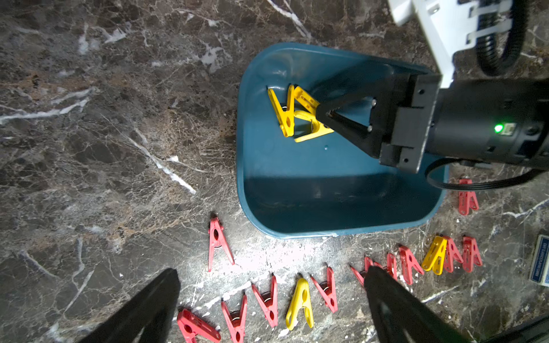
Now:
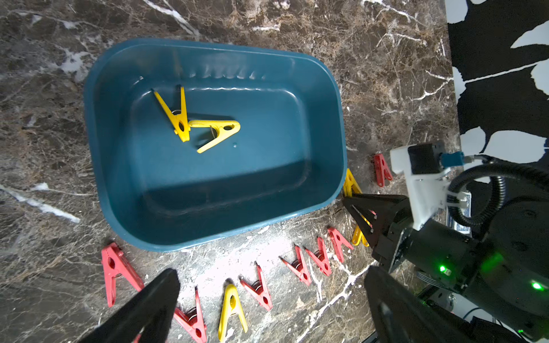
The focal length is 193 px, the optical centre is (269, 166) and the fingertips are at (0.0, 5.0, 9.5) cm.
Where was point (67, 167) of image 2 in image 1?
[193, 145]
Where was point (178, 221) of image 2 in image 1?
[272, 211]
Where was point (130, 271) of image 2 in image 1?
[227, 244]
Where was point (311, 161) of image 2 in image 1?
[396, 175]
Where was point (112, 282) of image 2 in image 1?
[213, 250]
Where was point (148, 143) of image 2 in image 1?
[256, 135]
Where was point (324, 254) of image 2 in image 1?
[392, 272]
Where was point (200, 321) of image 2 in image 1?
[274, 305]
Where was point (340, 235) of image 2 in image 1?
[412, 256]
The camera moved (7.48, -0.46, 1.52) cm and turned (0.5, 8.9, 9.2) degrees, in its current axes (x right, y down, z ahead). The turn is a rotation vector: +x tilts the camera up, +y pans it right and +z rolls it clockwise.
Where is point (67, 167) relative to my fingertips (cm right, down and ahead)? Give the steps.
Match in image 1: (193, 145)
Lens distortion: small
Without the rotation = (193, 145) rotated by (-0.5, -8.9, -9.2) degrees = (153, 161)
Parallax in x = 153 - 67 = 86 px
Pixels from centre = 153 - 269 = -116 px
Depth = (focal length * move right - pixels from centre * move ahead) / parallax = (193 * 7.48 - (-116) * 1.52) / 86 = (1443.64 - (-176.32)) / 86 = 1619.96 / 86 = 18.8 cm
Right of the camera = (x - centre x) * depth / focal length = (67 - 269) * 18.8 / 193 = -19.7 cm
Down from the camera = (y - centre y) * depth / focal length = (167 - 166) * 18.8 / 193 = 0.1 cm
From the fingertips = (right, down, depth) - fingertips = (-19.7, 0.1, 18.8) - (0.0, 5.0, 9.5) = (-19.7, -4.9, 9.3) cm
Would closing now pinch that exact spot? no
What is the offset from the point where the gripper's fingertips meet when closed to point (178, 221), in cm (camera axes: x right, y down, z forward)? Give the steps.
Match in image 1: (272, 211)
Lens distortion: small
Without the rotation = (272, 211) rotated by (-0.5, -8.9, -9.2) degrees = (249, 214)
Parallax in x = 249 - 178 = 71 px
Pixels from centre = 249 - 269 = -20 px
Depth = (focal length * move right - pixels from centre * move ahead) / parallax = (193 * 7.48 - (-20) * 1.52) / 71 = (1443.64 - (-30.4)) / 71 = 1474.04 / 71 = 20.8 cm
Right of the camera ~ -9.8 cm
Down from the camera ~ 5.6 cm
From the fingertips = (right, down, depth) - fingertips = (-9.8, 5.6, 20.8) - (0.0, 5.0, 9.5) = (-9.8, 0.6, 11.3) cm
Would closing now pinch that exact spot? no
